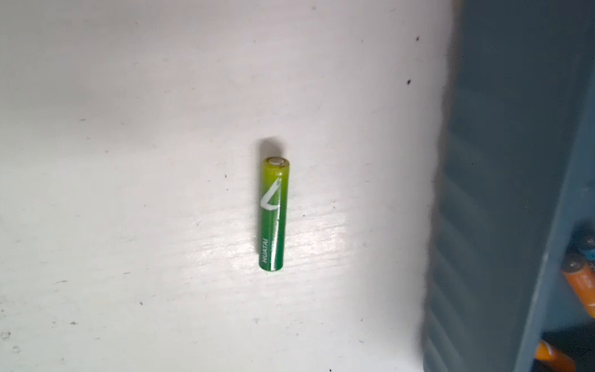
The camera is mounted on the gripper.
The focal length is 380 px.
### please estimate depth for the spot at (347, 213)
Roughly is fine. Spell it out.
Six inches

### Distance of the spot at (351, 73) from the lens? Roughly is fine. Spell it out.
Five inches

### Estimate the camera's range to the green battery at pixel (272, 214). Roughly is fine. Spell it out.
Six inches

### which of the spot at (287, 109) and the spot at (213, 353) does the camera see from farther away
The spot at (213, 353)

